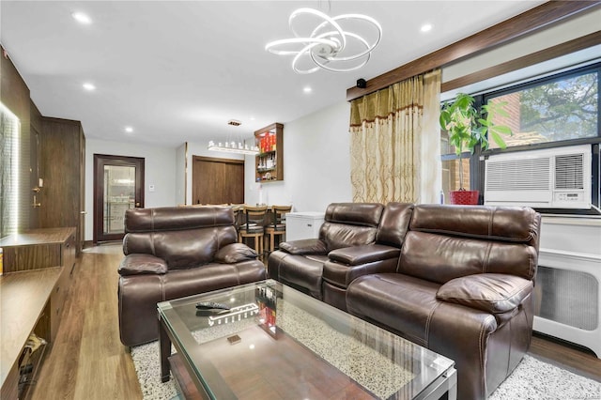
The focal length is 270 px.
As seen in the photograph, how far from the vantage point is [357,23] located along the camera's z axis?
2.34 metres

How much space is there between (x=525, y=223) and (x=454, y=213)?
46 centimetres

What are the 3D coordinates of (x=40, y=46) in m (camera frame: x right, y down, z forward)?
(-2.51, -1.48, 2.62)

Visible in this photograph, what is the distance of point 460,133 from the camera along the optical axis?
8.46ft

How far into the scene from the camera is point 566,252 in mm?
2043

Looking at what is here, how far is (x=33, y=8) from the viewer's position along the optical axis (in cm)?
211

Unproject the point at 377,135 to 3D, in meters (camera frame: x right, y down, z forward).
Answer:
(1.01, -0.85, 3.57)

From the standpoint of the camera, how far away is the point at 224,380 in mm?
1125

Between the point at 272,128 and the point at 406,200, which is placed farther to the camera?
the point at 272,128

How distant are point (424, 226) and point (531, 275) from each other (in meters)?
0.78

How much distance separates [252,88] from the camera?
3.73 metres

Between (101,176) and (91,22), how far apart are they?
5.47m

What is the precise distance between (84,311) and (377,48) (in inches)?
156

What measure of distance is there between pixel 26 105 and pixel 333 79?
3938 mm

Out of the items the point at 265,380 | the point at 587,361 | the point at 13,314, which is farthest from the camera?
the point at 587,361

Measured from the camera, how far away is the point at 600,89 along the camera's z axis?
2.18 metres

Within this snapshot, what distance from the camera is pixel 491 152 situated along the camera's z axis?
2791 millimetres

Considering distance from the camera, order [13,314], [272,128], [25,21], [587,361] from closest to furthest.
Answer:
[13,314] < [587,361] < [25,21] < [272,128]

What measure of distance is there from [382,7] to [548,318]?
9.13 ft

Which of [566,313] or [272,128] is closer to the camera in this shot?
[566,313]

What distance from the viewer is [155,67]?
307 cm

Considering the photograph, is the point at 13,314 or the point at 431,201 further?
the point at 431,201

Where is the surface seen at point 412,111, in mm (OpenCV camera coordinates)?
(1305, -1032, 3148)
